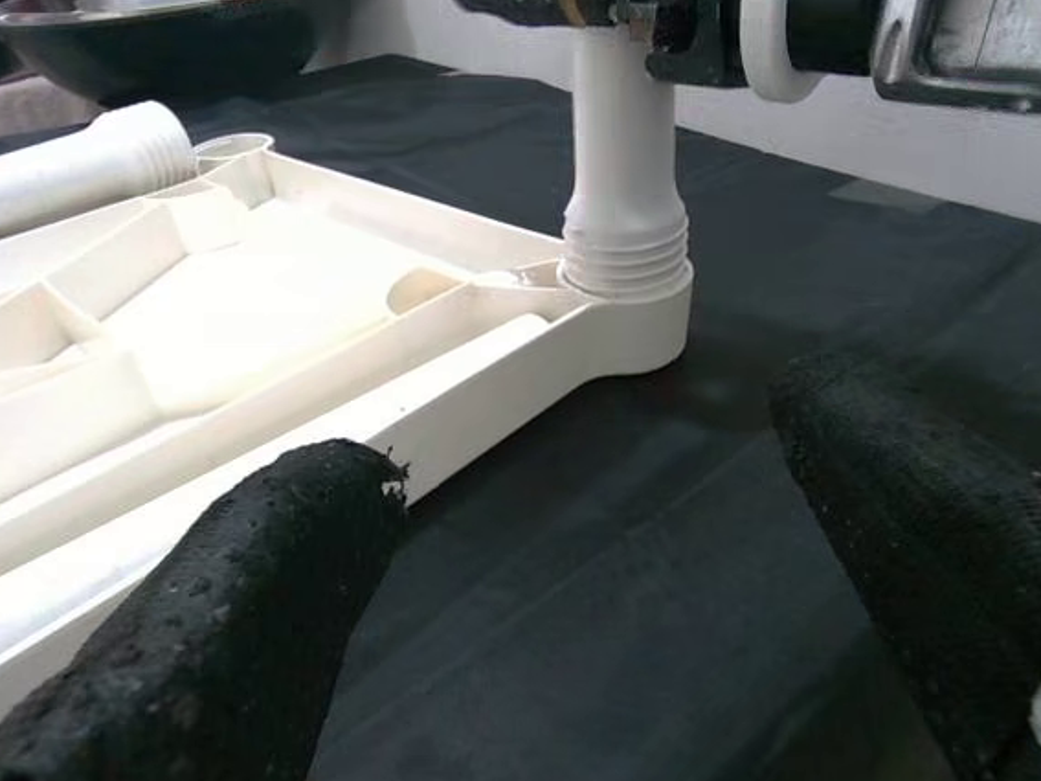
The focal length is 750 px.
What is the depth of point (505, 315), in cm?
28.7
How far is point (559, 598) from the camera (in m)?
0.201
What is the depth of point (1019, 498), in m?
0.061
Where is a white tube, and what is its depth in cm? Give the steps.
Position in the image: (134, 151)
Endpoints: (63, 137), (85, 210)
Apparent span = sqrt((85 - 63)**2 + (210 - 137)**2) = 76 px
Physical span ~ 3.5 cm
Depth = focal length * physical span / apparent span = 750 * 3.5 / 76 = 34.5 cm
